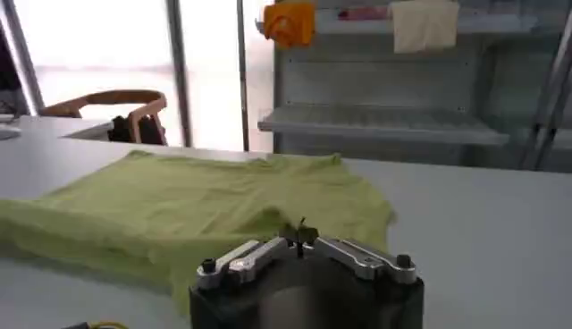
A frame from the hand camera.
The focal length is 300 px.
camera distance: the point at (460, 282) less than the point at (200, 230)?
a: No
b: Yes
b: Yes
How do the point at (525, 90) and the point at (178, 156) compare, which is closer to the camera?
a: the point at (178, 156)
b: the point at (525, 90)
a: the point at (178, 156)
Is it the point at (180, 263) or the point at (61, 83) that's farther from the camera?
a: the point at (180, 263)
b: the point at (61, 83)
b: the point at (61, 83)
